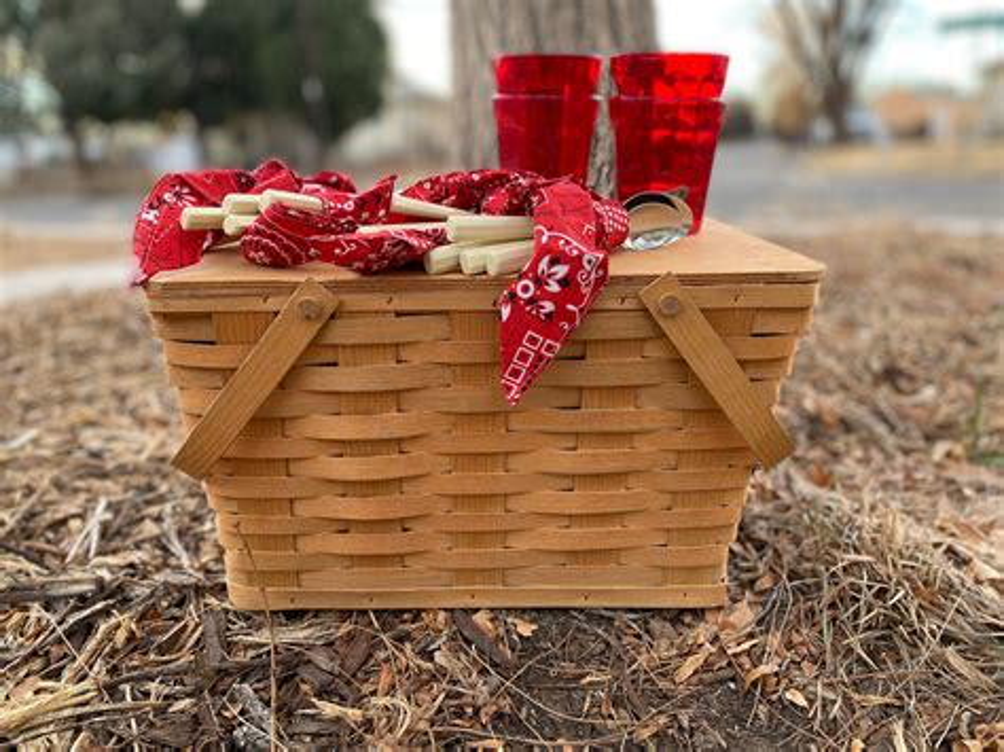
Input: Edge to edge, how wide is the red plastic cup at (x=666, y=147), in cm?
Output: ~9.3 cm
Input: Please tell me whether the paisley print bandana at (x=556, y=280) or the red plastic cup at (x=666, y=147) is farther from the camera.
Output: the red plastic cup
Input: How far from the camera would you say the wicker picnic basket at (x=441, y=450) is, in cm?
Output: ~79.5 cm
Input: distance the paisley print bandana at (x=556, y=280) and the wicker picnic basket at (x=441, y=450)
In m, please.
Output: ~0.151 m
